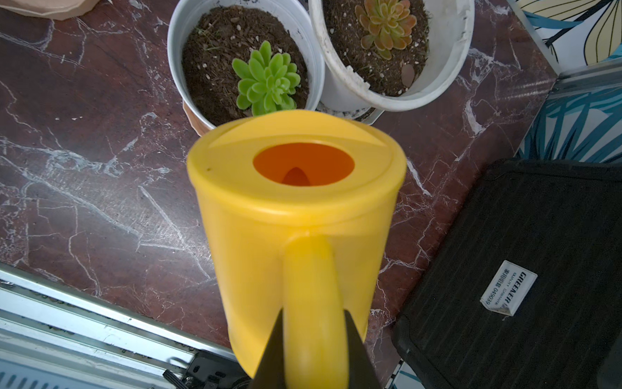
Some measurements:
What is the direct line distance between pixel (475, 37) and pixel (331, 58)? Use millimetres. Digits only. 365
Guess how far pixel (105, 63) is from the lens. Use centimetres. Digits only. 27.0
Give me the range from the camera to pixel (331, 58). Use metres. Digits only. 0.195
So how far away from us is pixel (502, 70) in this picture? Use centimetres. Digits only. 42.3
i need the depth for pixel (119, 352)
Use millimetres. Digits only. 323
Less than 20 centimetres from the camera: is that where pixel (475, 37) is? nope
